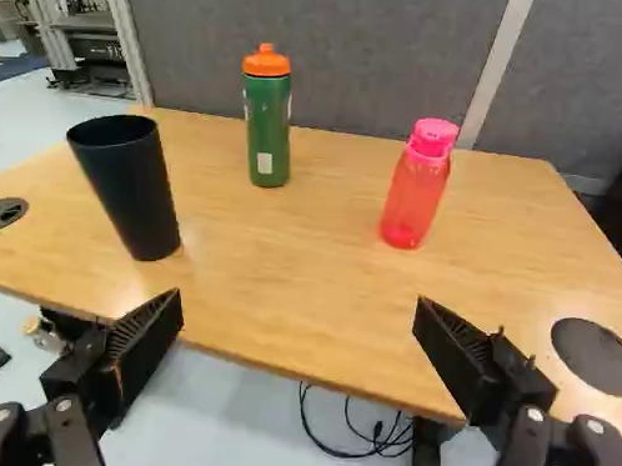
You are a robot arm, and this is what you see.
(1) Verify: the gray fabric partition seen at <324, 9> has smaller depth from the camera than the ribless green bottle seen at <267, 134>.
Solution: No.
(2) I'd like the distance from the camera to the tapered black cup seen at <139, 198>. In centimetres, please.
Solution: Roughly 33.2 centimetres from the viewpoint.
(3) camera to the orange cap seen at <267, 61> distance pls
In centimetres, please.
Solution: It's about 42.0 centimetres away.
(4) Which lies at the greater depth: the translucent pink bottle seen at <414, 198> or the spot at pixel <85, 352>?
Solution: The translucent pink bottle seen at <414, 198>, it's more distant.
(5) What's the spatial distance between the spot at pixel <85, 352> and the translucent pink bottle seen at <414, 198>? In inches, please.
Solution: Roughly 14.2 inches.
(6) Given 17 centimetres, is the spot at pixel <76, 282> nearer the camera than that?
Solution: No.
